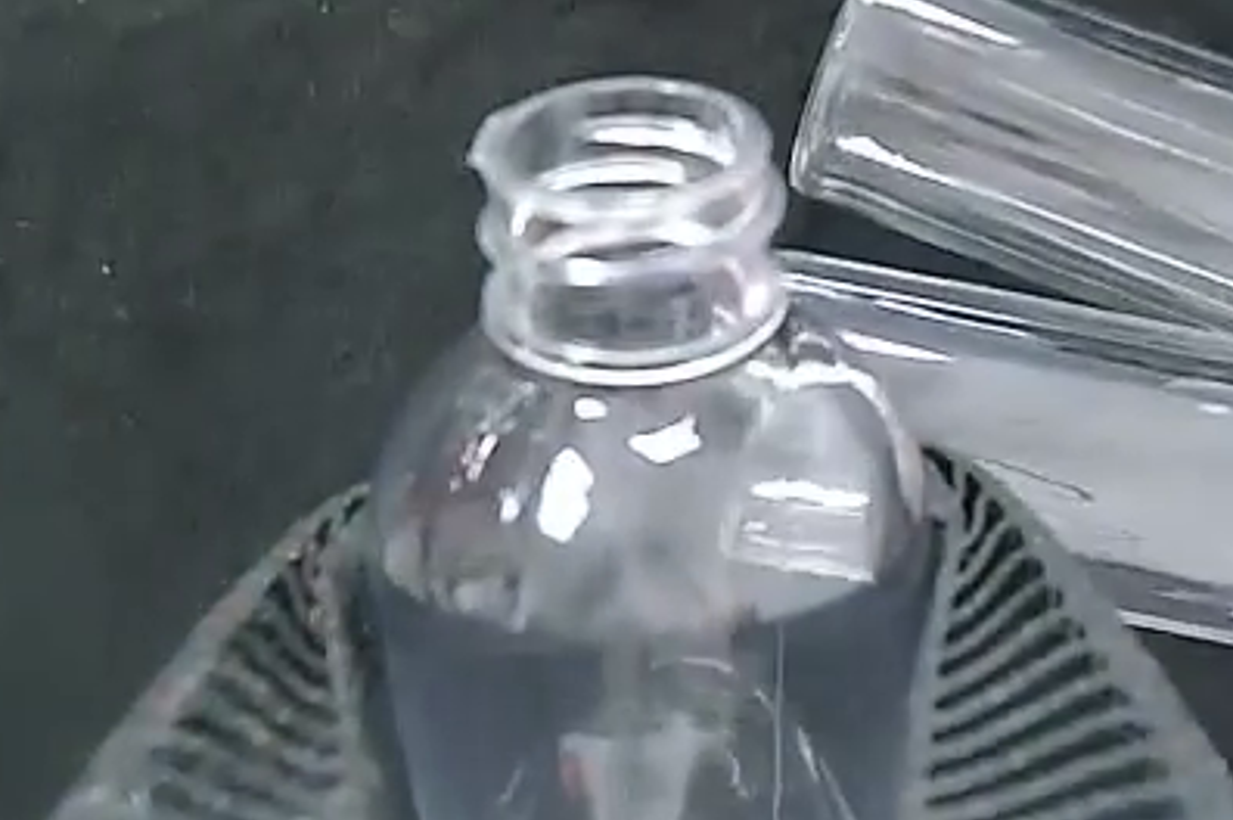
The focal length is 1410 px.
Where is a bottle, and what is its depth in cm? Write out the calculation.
Pixel: (1138, 172)
Opposite edges: (1149, 312), (1232, 64)
Size in the image = √((1232 − 1149)² + (312 − 64)²) = 262 px
Real size ≈ 3.8 cm
Distance = focal length × real size / size in the image = 1410 × 3.8 / 262 = 20.5 cm
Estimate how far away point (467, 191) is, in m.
0.24
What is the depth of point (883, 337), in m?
0.21
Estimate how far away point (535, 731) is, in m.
0.11
